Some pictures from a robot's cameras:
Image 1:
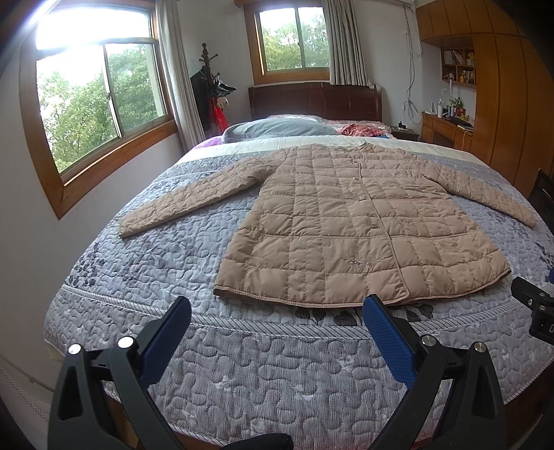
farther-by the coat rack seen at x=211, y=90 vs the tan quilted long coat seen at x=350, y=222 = 154.5 centimetres
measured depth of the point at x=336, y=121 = 231.1 centimetres
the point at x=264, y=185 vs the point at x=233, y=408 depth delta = 31.3 centimetres
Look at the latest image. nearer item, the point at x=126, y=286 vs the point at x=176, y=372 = the point at x=176, y=372
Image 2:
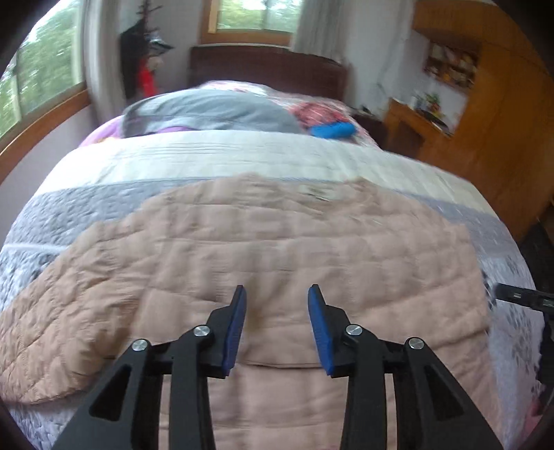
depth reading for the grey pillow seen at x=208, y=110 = 61.5 centimetres
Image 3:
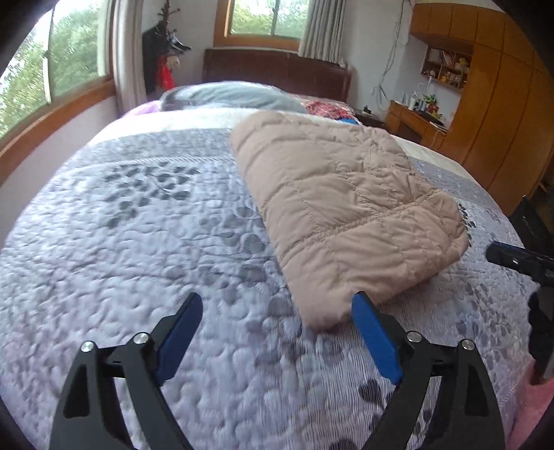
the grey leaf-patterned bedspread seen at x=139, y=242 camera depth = 19.7 centimetres
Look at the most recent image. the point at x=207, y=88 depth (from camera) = 74.2 centimetres
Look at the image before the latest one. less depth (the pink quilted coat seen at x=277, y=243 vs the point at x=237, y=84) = the pink quilted coat seen at x=277, y=243
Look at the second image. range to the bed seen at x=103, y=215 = 23.6 centimetres
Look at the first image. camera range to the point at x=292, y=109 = 244.8 centimetres
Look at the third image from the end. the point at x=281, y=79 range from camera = 229.2 centimetres
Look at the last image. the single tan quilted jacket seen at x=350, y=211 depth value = 17.6 centimetres
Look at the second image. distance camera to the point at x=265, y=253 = 21.5 centimetres
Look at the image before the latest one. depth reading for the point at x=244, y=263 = 20.4 centimetres
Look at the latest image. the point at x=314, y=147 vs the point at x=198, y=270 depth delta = 3.5 centimetres
